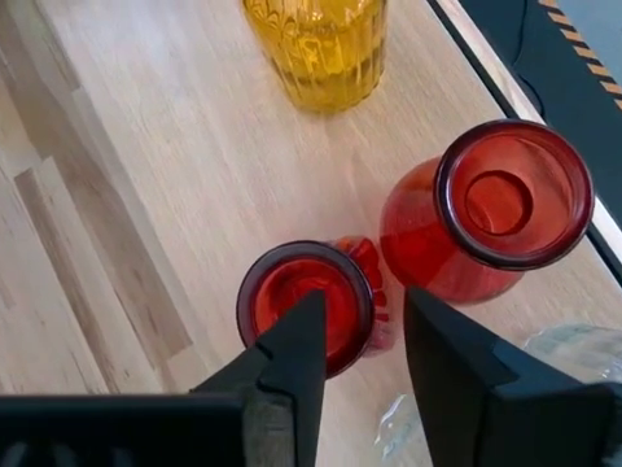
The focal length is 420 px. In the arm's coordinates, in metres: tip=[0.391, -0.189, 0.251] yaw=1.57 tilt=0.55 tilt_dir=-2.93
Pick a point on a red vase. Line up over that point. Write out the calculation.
Red vase: at (489, 209)
Spot straight below the gripper: (365, 306)
Offset right in the image ≈ 0.037 m
Offset up in the image ≈ 0.029 m
Image right, in the arm's axes = (cos(yaw), sin(yaw)) = (cos(1.57), sin(1.57)) = (0.001, 1.000)
Image up, in the arm's axes = (-sin(yaw), cos(yaw)) = (-1.000, 0.001)
Move = offset right × image right + offset up × image up = 0.037 × (0.001, 1.000) + 0.029 × (-1.000, 0.001) = (-0.029, 0.037) m
Target = tip + move = (0.391, -0.189) + (-0.029, 0.037) = (0.362, -0.152) m
Length of the move = √((-0.029)² + 0.037²) = 0.047 m
Already lined up (within 0.02 m)? 0.047 ≥ 0.02, so no
